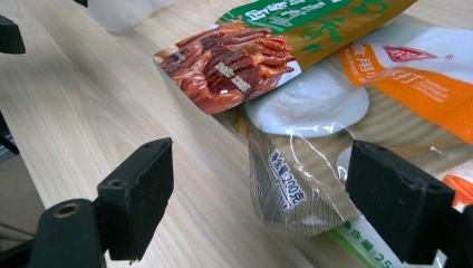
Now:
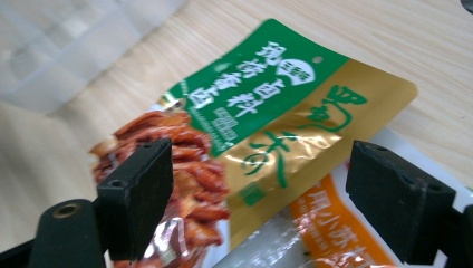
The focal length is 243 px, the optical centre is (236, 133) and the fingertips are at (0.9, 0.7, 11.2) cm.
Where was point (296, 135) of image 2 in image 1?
[344, 19]
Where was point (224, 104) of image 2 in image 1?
[277, 15]
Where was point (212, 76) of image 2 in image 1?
[263, 4]
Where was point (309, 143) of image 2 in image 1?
[356, 20]
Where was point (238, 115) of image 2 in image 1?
[291, 17]
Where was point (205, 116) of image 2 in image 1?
[261, 22]
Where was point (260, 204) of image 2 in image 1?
[320, 50]
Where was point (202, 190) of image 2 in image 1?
[269, 50]
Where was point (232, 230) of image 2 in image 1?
[300, 63]
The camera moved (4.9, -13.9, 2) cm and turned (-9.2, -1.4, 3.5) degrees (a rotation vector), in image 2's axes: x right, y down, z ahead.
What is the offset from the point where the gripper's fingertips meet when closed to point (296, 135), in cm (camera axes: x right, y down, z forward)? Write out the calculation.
Same point in image 1: (344, 19)
Lens distortion: small
Corrected for the turn = (344, 19) rotated by (9.2, 1.4, -3.5) degrees = (353, -42)
Parallax in y = -42 - 135 = -177 px
Pixels from centre = -42 - 133 = -175 px
Depth = (focal length × move down - pixels from centre × move ahead) / parallax = (243 × (-13.9) - (-175) × 2) / (-177) = (-3377.7 - (-350)) / (-177) = -3027.7 / (-177) = 17.1 cm
Right of the camera = (x - centre x) × depth / focal length = (296 - 236) × 17.1 / 243 = 4.2 cm
Down from the camera = (y - centre y) × depth / focal length = (135 - 133) × 17.1 / 243 = 0.1 cm
Offset = (right, down, depth) - fingertips = (4.2, 0.1, 17.1) - (0.9, 0.7, 11.2) = (3.3, -0.6, 5.9) cm
Would the fingertips close on that exact spot? no
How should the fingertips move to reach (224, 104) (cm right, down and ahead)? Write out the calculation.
Same point in image 1: (277, 15)
Lens distortion: small
Corrected for the turn = (277, 15) rotated by (9.2, 1.4, -3.5) degrees = (278, -41)
Parallax in y = -41 - 104 = -145 px
Pixels from centre = -41 - 133 = -174 px
Depth = (focal length × move down - pixels from centre × move ahead) / parallax = (243 × (-13.9) - (-174) × 2) / (-145) = (-3377.7 - (-348)) / (-145) = -3029.7 / (-145) = 20.9 cm
Right of the camera = (x - centre x) × depth / focal length = (224 - 236) × 20.9 / 243 = -1.0 cm
Down from the camera = (y - centre y) × depth / focal length = (104 - 133) × 20.9 / 243 = -2.5 cm
Offset = (right, down, depth) - fingertips = (-1.0, -2.5, 20.9) - (0.9, 0.7, 11.2) = (-1.9, -3.2, 9.7) cm
Would the fingertips close on that exact spot? no
